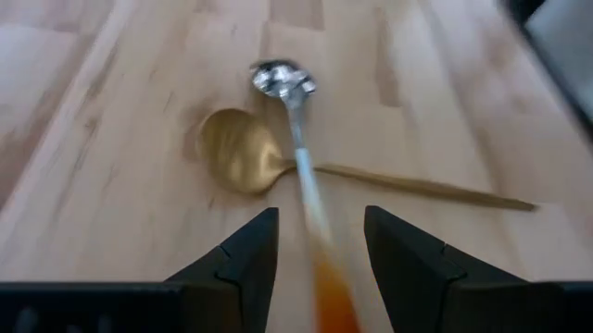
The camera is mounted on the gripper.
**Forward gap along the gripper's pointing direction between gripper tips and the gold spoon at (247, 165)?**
About 2.9 centimetres.

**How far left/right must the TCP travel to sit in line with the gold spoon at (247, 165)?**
Something like 3.3 centimetres to the left.

